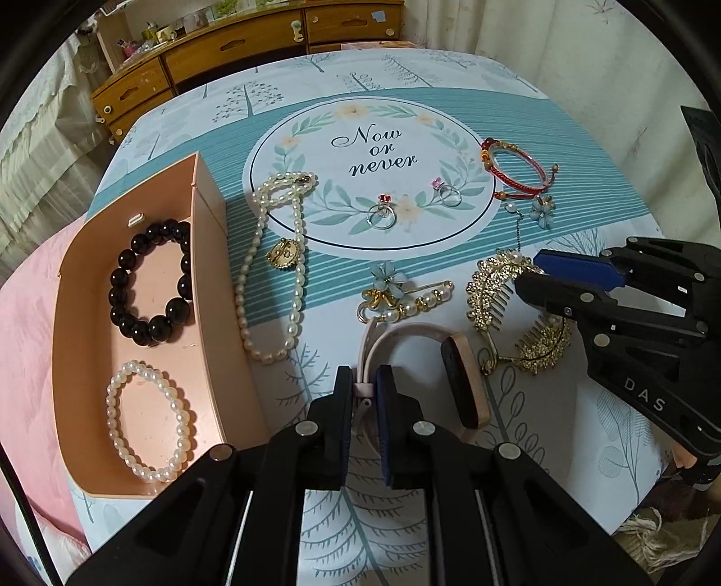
What's the depth of the flower pin at column 397, row 293 in this frame?
Options: 6.5 cm | 64.7 cm | 30.0 cm | 13.9 cm
-> 13.9 cm
how much deeper in the frame is the spot at column 521, row 122 than the flower earring at column 541, row 210
Options: 11.9 cm | 5.5 cm | 25.9 cm
-> 5.5 cm
Is the pink box at column 212, row 199 nearer to the point the photo was taken from than the pink watch at column 464, row 379?
Options: Yes | No
-> No
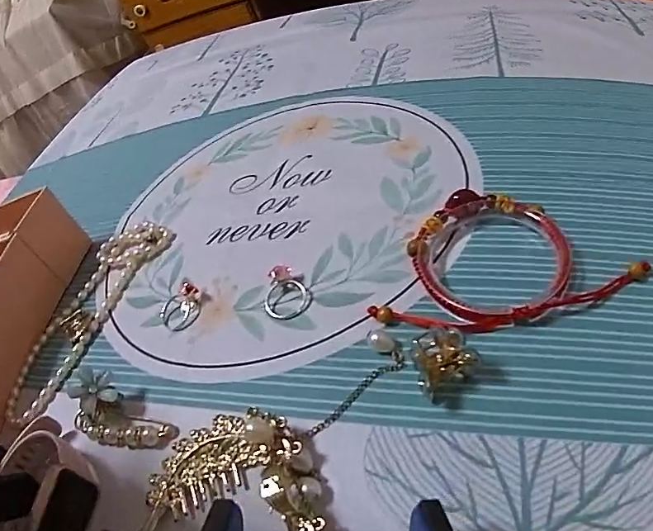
What's the depth of the gold comb at column 242, row 466 in this frame?
Options: 29.1 cm | 8.3 cm | 15.6 cm | 4.5 cm
-> 15.6 cm
Is the spot at column 366, row 190 nearer to the point the photo was taken from than the spot at column 598, row 428?
Options: Yes | No
-> No
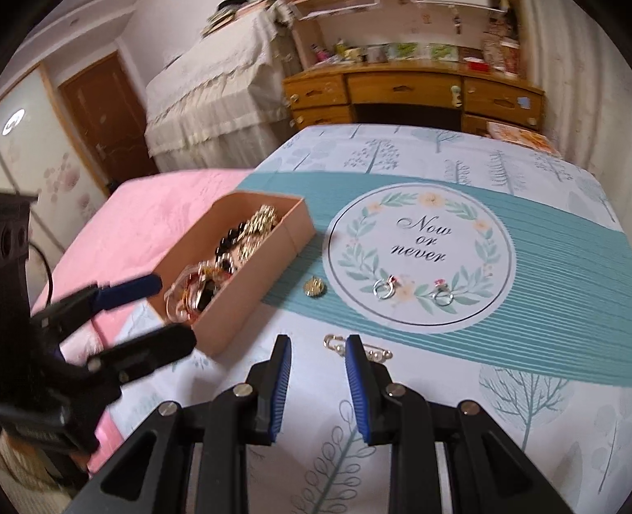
What's the depth of the spot at column 282, row 343 in this frame?
Options: 10.8 cm | 7.4 cm
-> 10.8 cm
Is the pin at column 333, row 342 nearer to the point the photo was taken from than the pendant at column 315, row 288?
Options: No | Yes
-> Yes
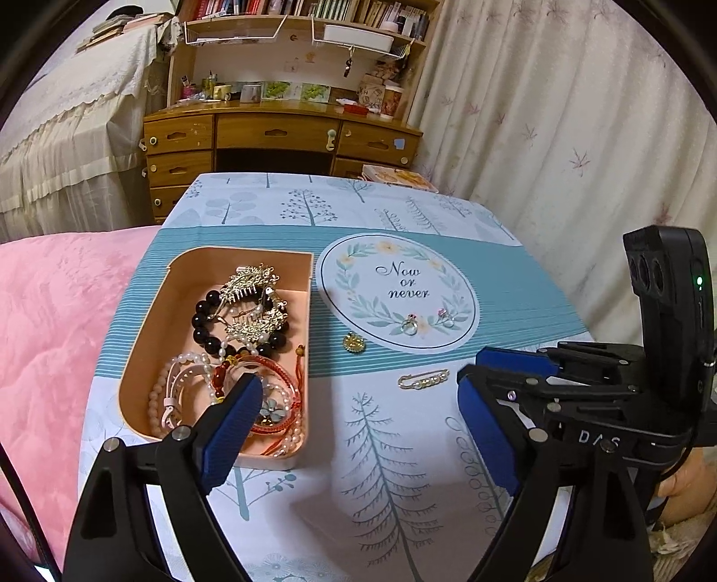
What's the depth of the book at column 399, row 177 in this frame?
Options: 91.7 cm | 346.1 cm | 178.2 cm
-> 91.7 cm
Is the spot at column 574, row 413 nearer to the point the photo was taken from than the wooden desk at column 278, row 134?
Options: Yes | No
-> Yes
